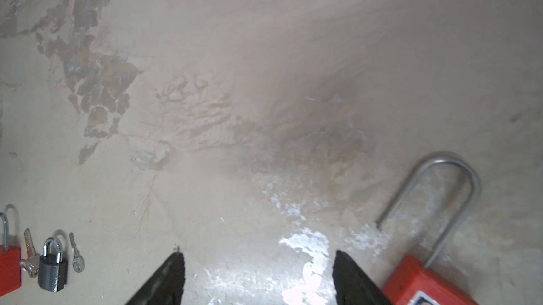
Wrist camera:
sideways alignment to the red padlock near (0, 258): left: 29.4 cm
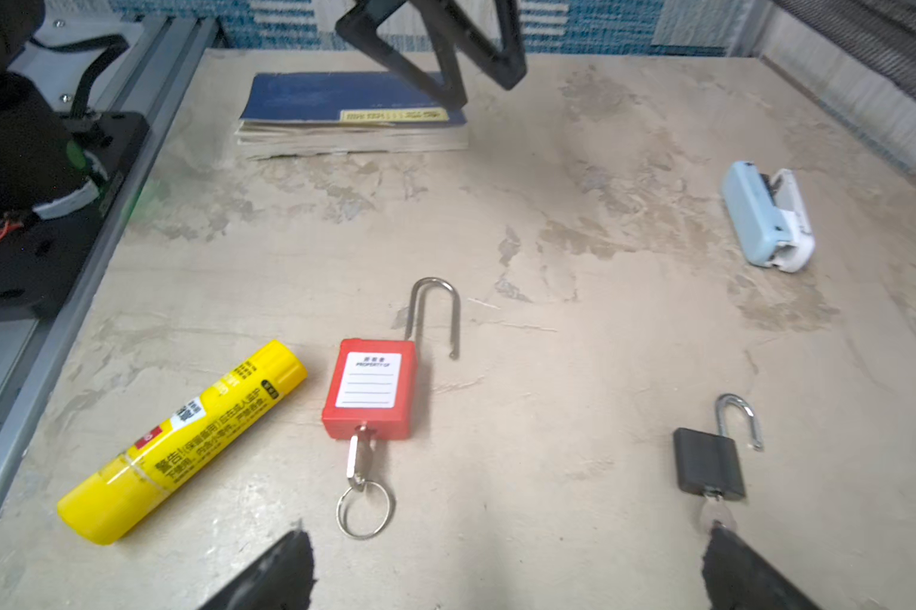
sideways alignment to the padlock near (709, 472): right: 10.0 cm
